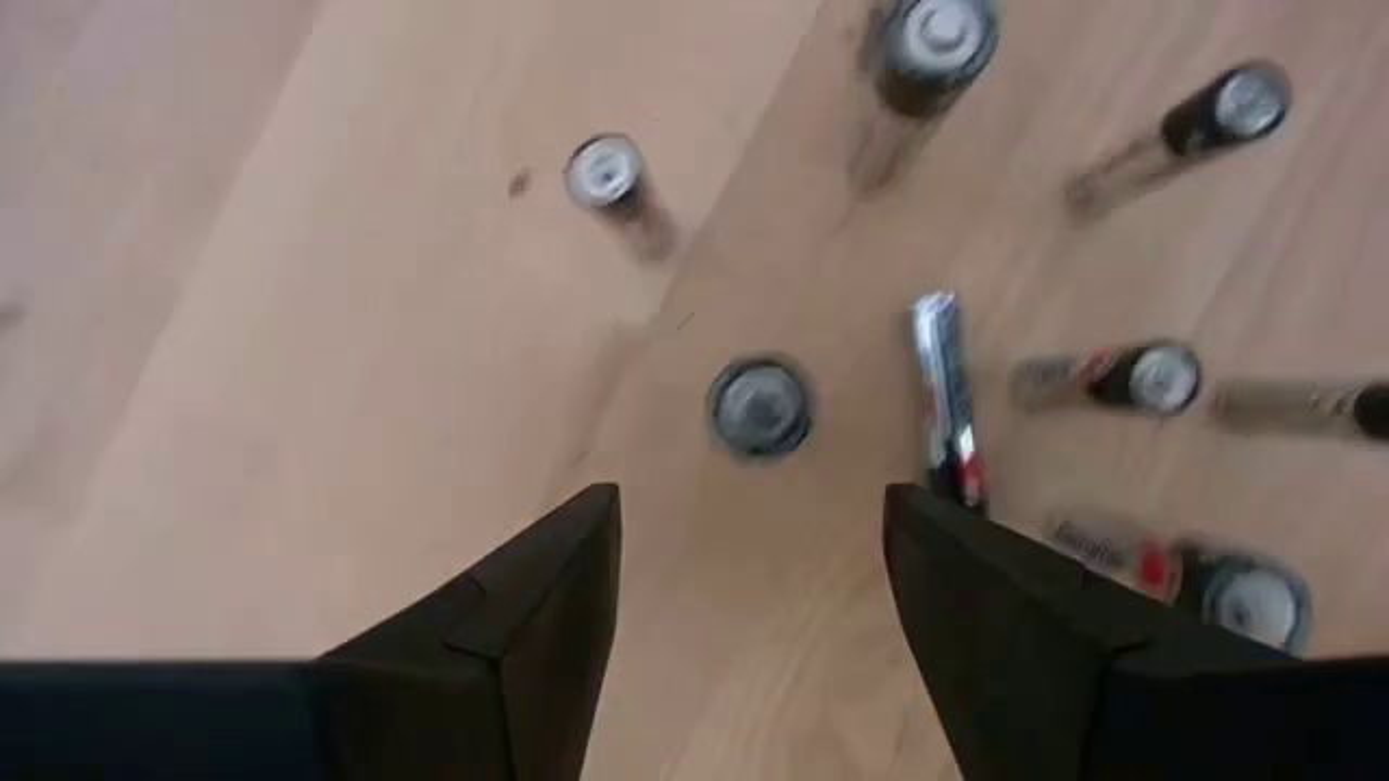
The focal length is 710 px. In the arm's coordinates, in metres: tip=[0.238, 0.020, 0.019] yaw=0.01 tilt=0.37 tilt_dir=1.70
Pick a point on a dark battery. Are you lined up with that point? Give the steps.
Dark battery: pixel (1231, 116)
Where the gripper would land: (759, 497)
Gap right in the picture ≈ 0.061 m
Gap up in the picture ≈ 0.055 m
Picture right, in the arm's axes = (cos(yaw), sin(yaw)) = (cos(0.01), sin(0.01)) = (1.000, 0.010)
Picture up, in the arm's axes = (-sin(yaw), cos(yaw)) = (-0.010, 1.000)
Move = gap right × picture right + gap up × picture up = 0.061 × (1.000, 0.010) + 0.055 × (-0.010, 1.000) = (0.060, 0.056) m
Goal = tip + move = (0.238, 0.020) + (0.060, 0.056) = (0.298, 0.076) m
Distance to move = √(0.060² + 0.056²) = 0.082 m
Lined up (within 0.02 m)? 0.082 ≥ 0.02, so no
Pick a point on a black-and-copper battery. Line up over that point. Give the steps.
Black-and-copper battery: pixel (604, 172)
Where the gripper would land: (759, 497)
Gap right in the picture ≈ -0.023 m
Gap up in the picture ≈ 0.050 m
Picture right, in the arm's axes = (cos(yaw), sin(yaw)) = (cos(0.01), sin(0.01)) = (1.000, 0.010)
Picture up, in the arm's axes = (-sin(yaw), cos(yaw)) = (-0.010, 1.000)
Move = gap right × picture right + gap up × picture up = -0.023 × (1.000, 0.010) + 0.050 × (-0.010, 1.000) = (-0.024, 0.050) m
Goal = tip + move = (0.238, 0.020) + (-0.024, 0.050) = (0.214, 0.070) m
Distance to move = √((-0.024)² + 0.050²) = 0.055 m
Lined up before moving (within 0.02 m)? 0.055 ≥ 0.02, so no
